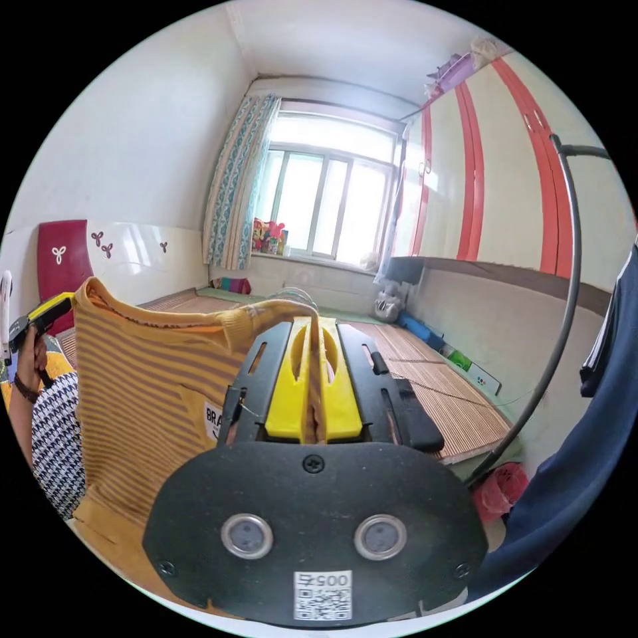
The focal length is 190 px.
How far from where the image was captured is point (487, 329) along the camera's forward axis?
3.446 feet

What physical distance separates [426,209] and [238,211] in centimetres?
176.8

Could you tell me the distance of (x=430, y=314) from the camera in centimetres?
174.0

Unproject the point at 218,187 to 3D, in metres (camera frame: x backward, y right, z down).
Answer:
(-1.541, -1.119, -1.480)

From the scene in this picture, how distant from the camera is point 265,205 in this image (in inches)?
77.61

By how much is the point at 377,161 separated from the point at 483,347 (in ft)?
8.375

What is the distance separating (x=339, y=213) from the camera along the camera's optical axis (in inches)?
83.23

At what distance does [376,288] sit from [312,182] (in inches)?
62.35

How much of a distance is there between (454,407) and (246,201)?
2384 mm

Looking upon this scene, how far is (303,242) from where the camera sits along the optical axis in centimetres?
218.1

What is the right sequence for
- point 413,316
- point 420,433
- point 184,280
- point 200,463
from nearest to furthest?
point 200,463 < point 420,433 < point 184,280 < point 413,316

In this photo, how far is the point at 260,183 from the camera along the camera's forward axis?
66.75 inches

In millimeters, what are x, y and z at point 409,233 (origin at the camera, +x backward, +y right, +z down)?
(-1337, 728, -732)

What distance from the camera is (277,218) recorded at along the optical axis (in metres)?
2.065

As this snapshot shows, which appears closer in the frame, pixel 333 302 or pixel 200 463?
pixel 200 463

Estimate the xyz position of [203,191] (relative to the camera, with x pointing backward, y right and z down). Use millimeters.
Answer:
(-1463, -1264, -1397)

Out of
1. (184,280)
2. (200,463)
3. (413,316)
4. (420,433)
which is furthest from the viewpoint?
(413,316)

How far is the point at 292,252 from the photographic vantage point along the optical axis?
6.975 ft

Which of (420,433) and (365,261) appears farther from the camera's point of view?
(365,261)

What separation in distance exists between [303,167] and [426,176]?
1.617 metres

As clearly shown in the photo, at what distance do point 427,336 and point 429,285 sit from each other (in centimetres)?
67.0

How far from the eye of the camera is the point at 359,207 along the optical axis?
212.3 cm
